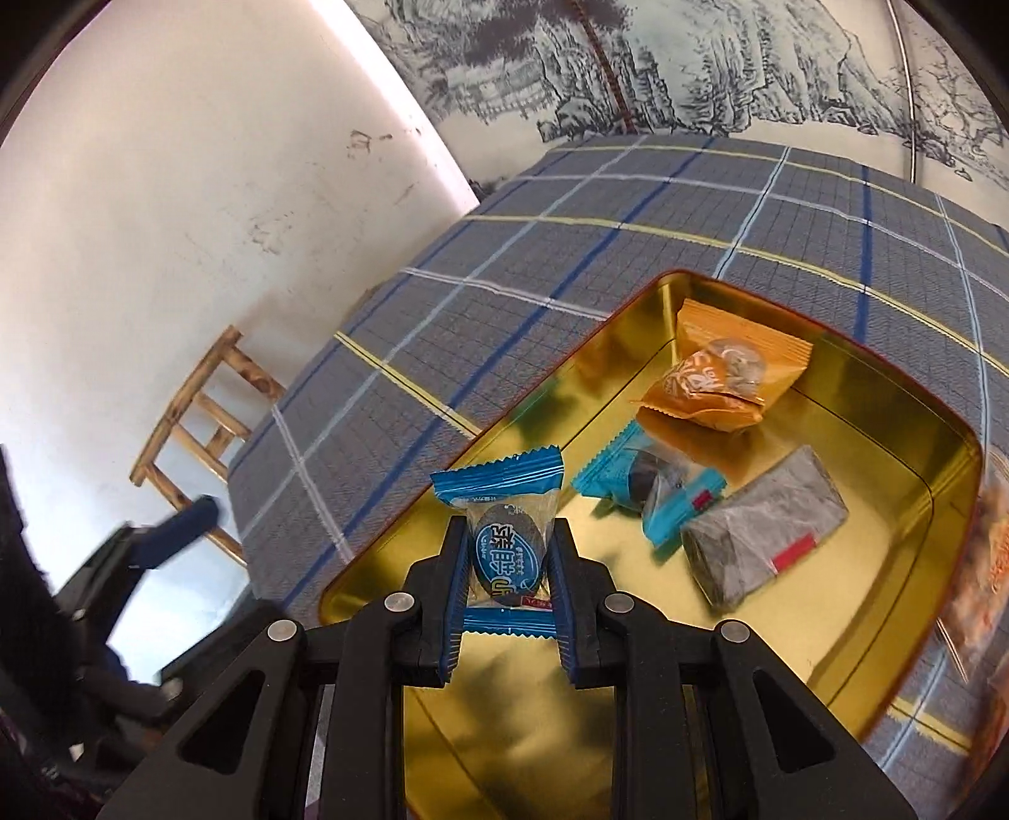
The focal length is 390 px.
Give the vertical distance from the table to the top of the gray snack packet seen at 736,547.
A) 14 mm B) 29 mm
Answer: B
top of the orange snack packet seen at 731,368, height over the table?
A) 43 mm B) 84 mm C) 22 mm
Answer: A
